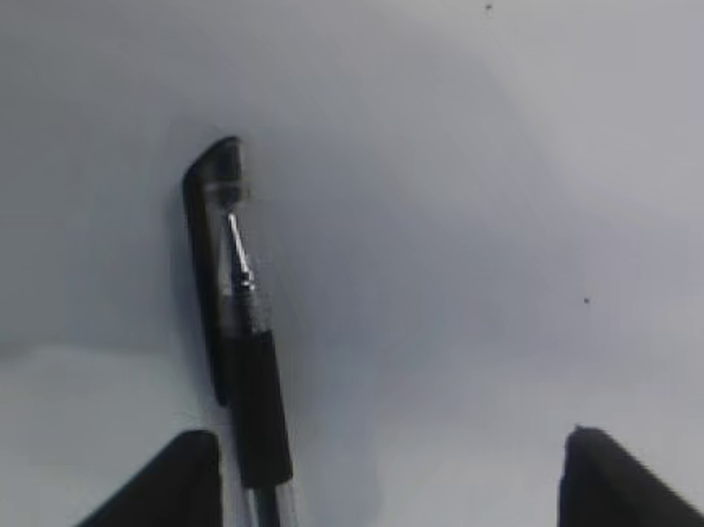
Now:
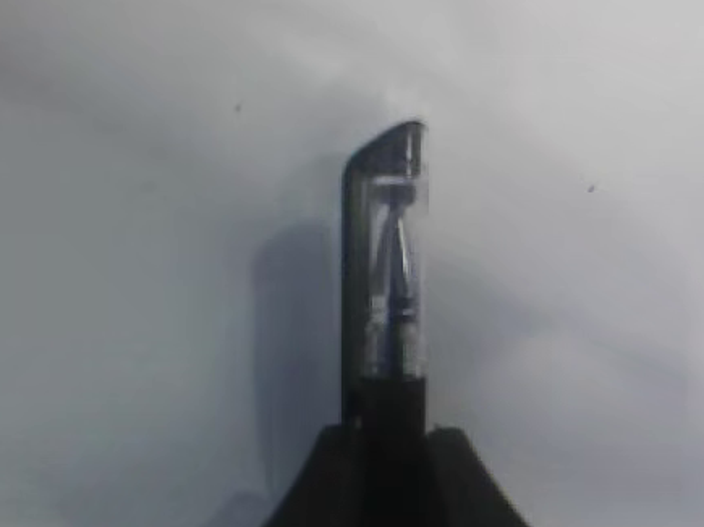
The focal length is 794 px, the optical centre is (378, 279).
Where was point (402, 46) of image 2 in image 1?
out of view
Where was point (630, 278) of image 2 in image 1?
[524, 70]
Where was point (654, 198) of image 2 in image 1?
out of view
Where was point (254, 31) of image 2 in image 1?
out of view
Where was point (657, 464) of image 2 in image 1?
[554, 223]
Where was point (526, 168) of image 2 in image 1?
out of view
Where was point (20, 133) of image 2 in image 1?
out of view
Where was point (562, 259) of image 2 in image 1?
[466, 57]
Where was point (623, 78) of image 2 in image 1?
out of view
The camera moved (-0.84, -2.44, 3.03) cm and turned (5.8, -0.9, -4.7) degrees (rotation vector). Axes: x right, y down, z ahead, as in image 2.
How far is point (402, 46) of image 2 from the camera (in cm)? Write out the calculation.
Match in image 1: out of view, so can't triangulate
Depth ≈ 14.0 cm
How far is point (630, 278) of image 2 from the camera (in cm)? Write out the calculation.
Match in image 1: (524, 70)
Lens distortion: small
With the camera's turn undone = (524, 70) rotated by (-5.8, 0.9, 4.7) degrees = (547, 166)
Disparity in y = 166 − 278 = -112 px
Pixels from centre = 166 − 279 = -113 px
Depth = (focal length × move down − pixels from centre × move ahead) / disparity = (794 × (-2.44) − (-113) × 3.03) / (-112) = (-1937.36 − (-342.39)) / (-112) = -1594.97 / (-112) = 14.2 cm
